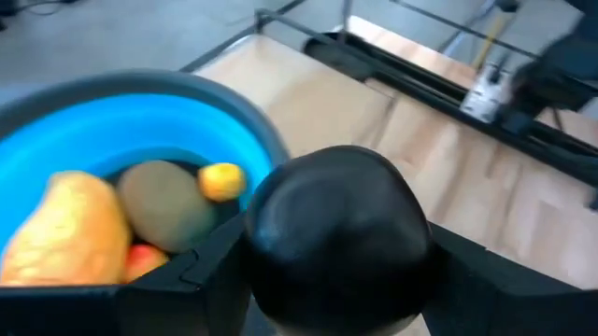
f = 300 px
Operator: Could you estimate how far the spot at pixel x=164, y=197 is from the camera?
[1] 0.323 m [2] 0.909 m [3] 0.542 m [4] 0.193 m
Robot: [4]
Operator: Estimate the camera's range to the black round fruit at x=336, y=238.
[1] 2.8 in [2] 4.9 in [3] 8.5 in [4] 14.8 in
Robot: [1]
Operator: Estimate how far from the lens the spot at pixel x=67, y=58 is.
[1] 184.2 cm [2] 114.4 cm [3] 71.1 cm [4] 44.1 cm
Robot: [1]
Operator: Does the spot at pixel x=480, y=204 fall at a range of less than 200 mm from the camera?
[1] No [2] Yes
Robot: [1]
